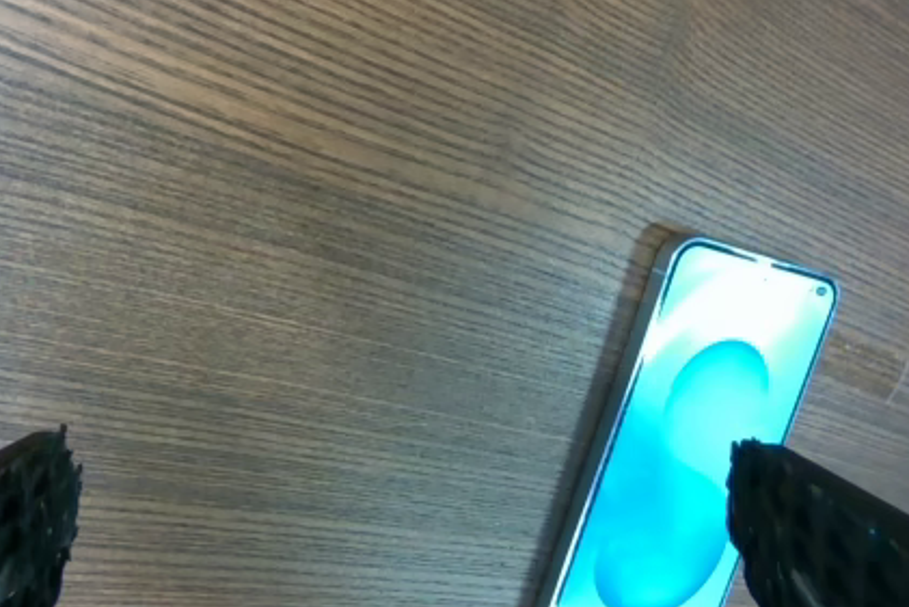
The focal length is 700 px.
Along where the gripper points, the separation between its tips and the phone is 4.2 inches.
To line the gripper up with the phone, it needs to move 3.8 inches right.
